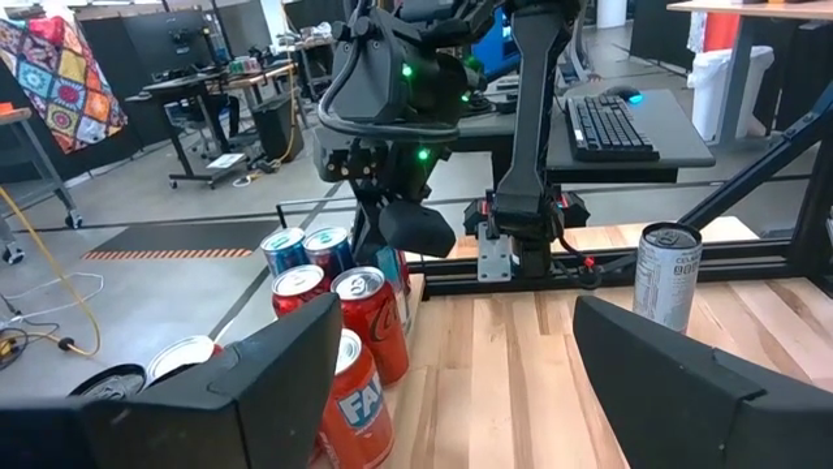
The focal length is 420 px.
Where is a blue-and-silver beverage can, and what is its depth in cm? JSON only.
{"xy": [281, 246], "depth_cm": 48.9}
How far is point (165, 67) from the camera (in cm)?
370.0
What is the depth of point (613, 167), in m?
0.84
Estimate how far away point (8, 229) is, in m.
3.27
